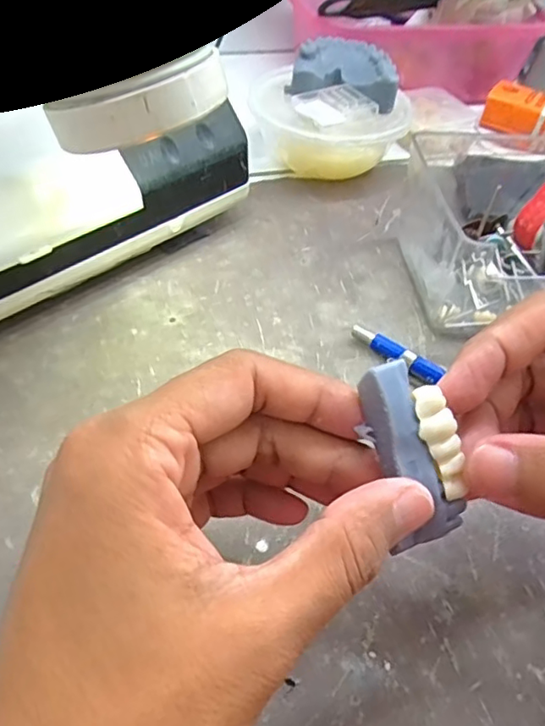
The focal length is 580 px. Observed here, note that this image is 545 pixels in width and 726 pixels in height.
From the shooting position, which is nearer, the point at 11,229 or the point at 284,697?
the point at 284,697

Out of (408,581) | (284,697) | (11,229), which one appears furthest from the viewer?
(11,229)

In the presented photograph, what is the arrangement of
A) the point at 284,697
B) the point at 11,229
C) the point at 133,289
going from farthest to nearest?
1. the point at 133,289
2. the point at 11,229
3. the point at 284,697

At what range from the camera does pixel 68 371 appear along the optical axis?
0.858 ft

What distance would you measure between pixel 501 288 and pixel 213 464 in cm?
20.7

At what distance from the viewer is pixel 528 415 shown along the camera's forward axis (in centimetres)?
19.5

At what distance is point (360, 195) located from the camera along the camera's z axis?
1.214 ft

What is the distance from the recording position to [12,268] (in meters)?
0.24

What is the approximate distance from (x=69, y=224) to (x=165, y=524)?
0.555ft

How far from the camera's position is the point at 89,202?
0.848 ft

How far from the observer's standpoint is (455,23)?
425mm

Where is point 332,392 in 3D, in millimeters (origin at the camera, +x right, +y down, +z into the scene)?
(16, 8, 161)

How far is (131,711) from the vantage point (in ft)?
0.37

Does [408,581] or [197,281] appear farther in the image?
[197,281]

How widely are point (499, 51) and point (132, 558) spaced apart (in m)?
0.47

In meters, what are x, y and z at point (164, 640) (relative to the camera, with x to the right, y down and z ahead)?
(-0.022, 0.057, 0.120)

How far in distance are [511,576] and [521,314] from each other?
107 mm

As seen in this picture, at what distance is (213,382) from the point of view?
149 millimetres

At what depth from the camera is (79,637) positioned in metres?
0.12

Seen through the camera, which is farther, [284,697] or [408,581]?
[408,581]

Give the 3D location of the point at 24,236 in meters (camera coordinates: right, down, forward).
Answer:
(-0.103, -0.053, 0.243)

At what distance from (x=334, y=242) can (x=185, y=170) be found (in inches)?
3.87

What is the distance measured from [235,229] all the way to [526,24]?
296mm
